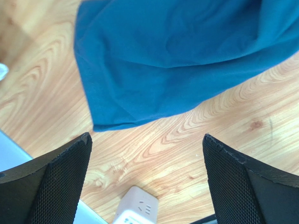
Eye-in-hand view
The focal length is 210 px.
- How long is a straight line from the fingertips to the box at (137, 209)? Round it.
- 22 centimetres.
